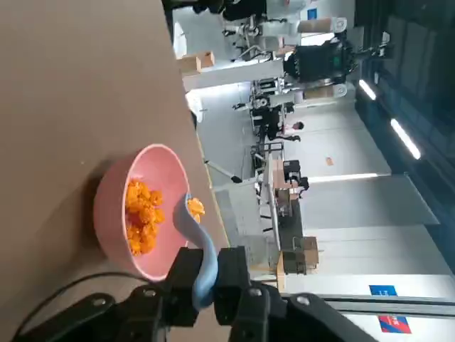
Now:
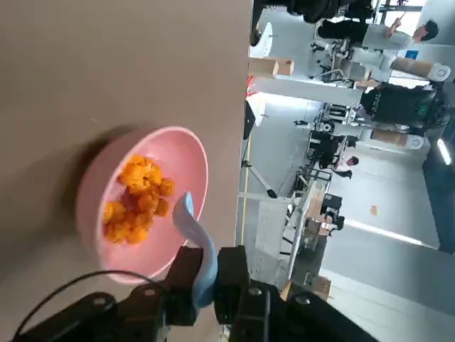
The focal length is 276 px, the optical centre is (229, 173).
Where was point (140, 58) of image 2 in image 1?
[98, 100]
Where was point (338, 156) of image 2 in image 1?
[282, 124]
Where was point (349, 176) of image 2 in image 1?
[298, 139]
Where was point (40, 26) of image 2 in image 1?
[22, 102]
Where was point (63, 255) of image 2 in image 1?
[97, 280]
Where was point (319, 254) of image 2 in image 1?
[297, 218]
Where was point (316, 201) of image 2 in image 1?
[278, 171]
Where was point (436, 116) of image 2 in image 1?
[349, 62]
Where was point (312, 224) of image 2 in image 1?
[282, 193]
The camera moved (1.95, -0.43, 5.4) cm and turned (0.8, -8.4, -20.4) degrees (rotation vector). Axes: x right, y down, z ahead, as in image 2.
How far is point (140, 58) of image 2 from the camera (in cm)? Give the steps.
In image 1: (98, 100)
Lens distortion: small
Corrected for the turn = (98, 100) rotated by (-0.8, 8.4, 20.4) degrees = (175, 75)
Parallax in x = 175 − 140 = 35 px
Pixels from centre = 175 − 229 = -54 px
Depth = (focal length × move right − pixels from centre × move ahead) ÷ parallax = (276 × 1.95 − (-54) × 5.4) ÷ 35 = (538.2 − (-291.6)) ÷ 35 = 829.8 ÷ 35 = 23.7 cm
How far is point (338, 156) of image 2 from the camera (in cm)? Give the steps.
In image 1: (282, 124)
Lens distortion: small
Corrected for the turn = (282, 124) rotated by (-0.8, 8.4, 20.4) degrees = (338, 156)
Parallax in x = 338 − 338 = 0 px, too small to triangulate
Depth ≈ 707.4 cm
